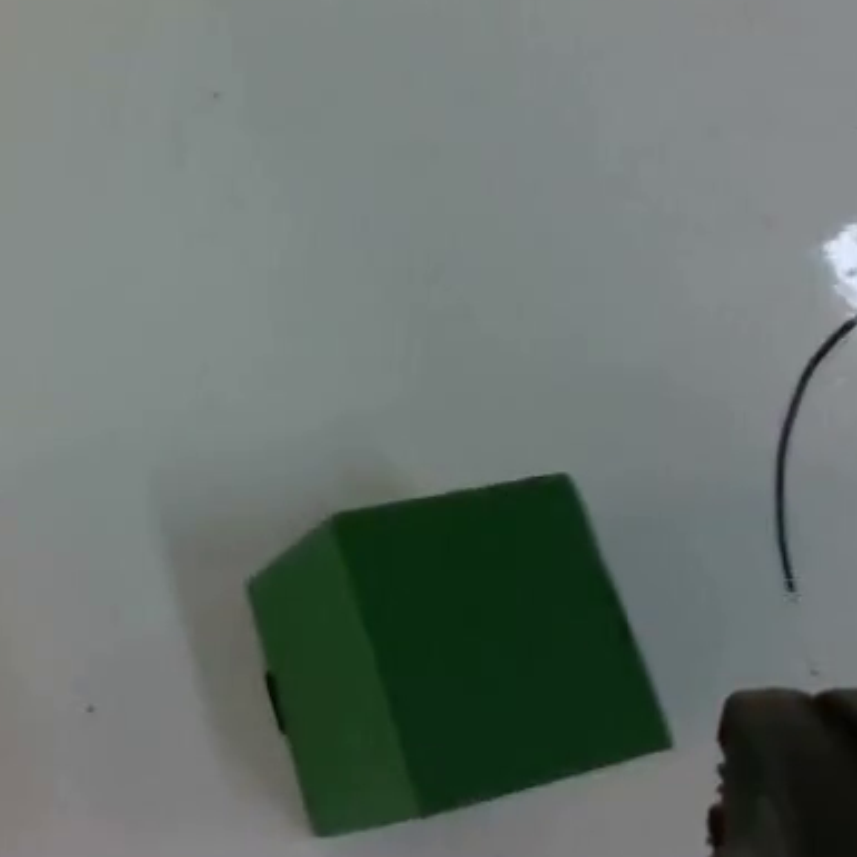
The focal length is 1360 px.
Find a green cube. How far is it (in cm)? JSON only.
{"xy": [452, 657], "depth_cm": 21.9}
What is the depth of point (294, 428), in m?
0.287
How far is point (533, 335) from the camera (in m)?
0.317
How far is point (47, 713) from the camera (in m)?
0.247
